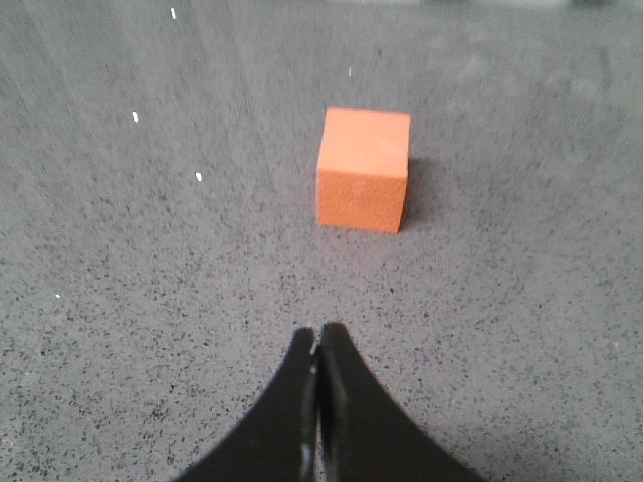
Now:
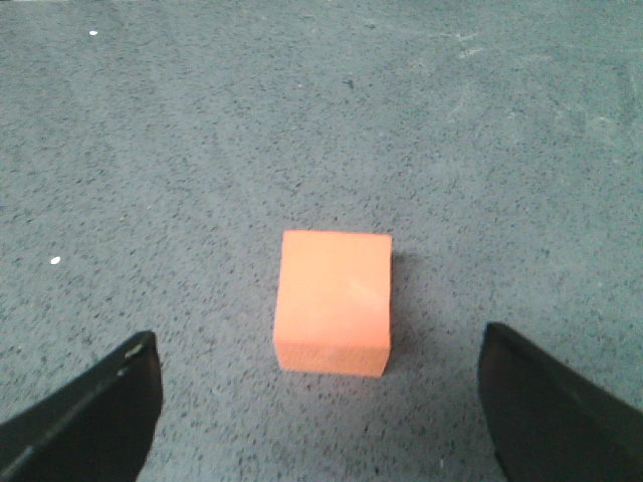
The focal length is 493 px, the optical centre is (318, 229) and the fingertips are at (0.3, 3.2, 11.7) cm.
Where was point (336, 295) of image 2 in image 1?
[366, 145]
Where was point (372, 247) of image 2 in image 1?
[395, 121]
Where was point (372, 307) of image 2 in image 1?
[394, 154]
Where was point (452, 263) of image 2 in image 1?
[459, 166]
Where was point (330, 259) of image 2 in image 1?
[362, 125]
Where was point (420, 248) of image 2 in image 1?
[433, 156]
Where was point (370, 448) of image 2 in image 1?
[386, 276]
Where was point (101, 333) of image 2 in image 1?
[174, 194]
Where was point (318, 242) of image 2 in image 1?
[354, 117]
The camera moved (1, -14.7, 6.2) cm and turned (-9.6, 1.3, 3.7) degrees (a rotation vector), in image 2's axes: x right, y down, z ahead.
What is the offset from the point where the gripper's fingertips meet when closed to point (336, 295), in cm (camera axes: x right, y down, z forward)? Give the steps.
Same point in image 1: (366, 145)
Lens distortion: small
Corrected for the turn = (366, 145) rotated by (9.6, -1.3, -3.7) degrees = (348, 54)
Shift in y = 54 - 295 = -241 px
Pixels from centre = 54 - 229 = -175 px
Depth = (focal length · move down - pixels from centre · move ahead) / shift = (493 · (-14.7) - (-175) · 6.2) / (-241) = (-7247.1 - (-1085)) / (-241) = -6162.1 / (-241) = 25.6 cm
Right of the camera = (x - centre x) · depth / focal length = (336 - 318) · 25.6 / 493 = 0.9 cm
Down from the camera = (y - centre y) · depth / focal length = (295 - 229) · 25.6 / 493 = 3.4 cm
From the fingertips = (right, down, depth) - fingertips = (0.9, 3.4, 25.6) - (0.3, 3.2, 11.7) = (0.6, 0.2, 13.9) cm
Is that point where the fingertips would close? no
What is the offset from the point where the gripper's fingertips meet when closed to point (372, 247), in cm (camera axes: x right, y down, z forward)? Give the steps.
Same point in image 1: (395, 121)
Lens distortion: small
Corrected for the turn = (395, 121) rotated by (9.6, -1.3, -3.7) degrees = (377, 26)
Shift in y = 26 - 247 = -221 px
Pixels from centre = 26 - 229 = -203 px
Depth = (focal length · move down - pixels from centre · move ahead) / shift = (493 · (-14.7) - (-203) · 6.2) / (-221) = (-7247.1 - (-1258.6)) / (-221) = -5988.5 / (-221) = 27.1 cm
Right of the camera = (x - centre x) · depth / focal length = (372 - 318) · 27.1 / 493 = 3.0 cm
Down from the camera = (y - centre y) · depth / focal length = (247 - 229) · 27.1 / 493 = 1.0 cm
From the fingertips = (right, down, depth) - fingertips = (3.0, 1.0, 27.1) - (0.3, 3.2, 11.7) = (2.7, -2.2, 15.4) cm
Is that point where the fingertips would close? no
